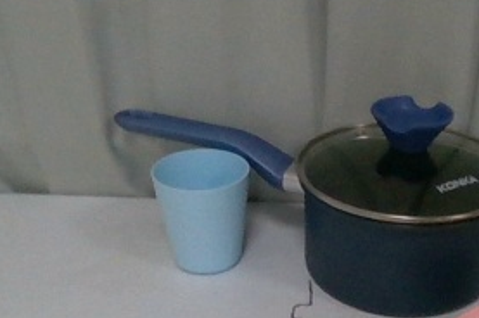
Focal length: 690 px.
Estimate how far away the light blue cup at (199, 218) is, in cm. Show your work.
Physical span ≈ 10.2 cm
Edge pixels: (199, 149), (199, 273)
Apparent span = 273 - 149 = 124 px
Depth = focal length · physical span / apparent span = 690 · 10.2 / 124 = 56.8 cm
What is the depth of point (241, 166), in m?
0.555
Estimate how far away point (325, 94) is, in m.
0.578
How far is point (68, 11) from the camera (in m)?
0.543
